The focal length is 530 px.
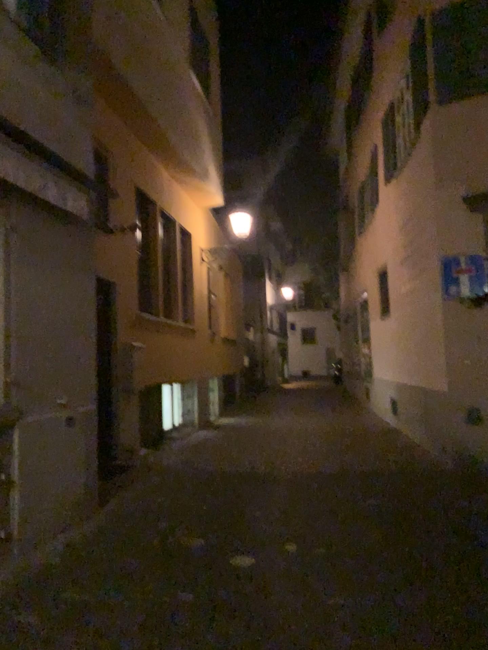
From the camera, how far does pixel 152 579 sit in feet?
11.6

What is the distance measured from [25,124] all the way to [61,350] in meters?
1.89

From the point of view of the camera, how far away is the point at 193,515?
15.9ft

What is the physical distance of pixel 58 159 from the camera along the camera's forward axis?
4.45 m

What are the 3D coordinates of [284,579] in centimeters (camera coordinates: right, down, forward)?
(28, 173, 355)

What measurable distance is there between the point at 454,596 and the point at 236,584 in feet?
4.43

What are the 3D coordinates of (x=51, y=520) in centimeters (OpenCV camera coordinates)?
(-154, 163, 428)

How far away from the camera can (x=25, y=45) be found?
14.2 feet

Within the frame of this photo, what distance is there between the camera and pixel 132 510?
16.2 feet

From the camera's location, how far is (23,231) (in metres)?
4.20

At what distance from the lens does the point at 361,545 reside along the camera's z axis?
4059 mm

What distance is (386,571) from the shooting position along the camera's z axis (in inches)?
142

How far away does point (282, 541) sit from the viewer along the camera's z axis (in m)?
4.21

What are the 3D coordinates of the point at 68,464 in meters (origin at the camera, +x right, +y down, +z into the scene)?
(-1.51, 1.28, 4.64)
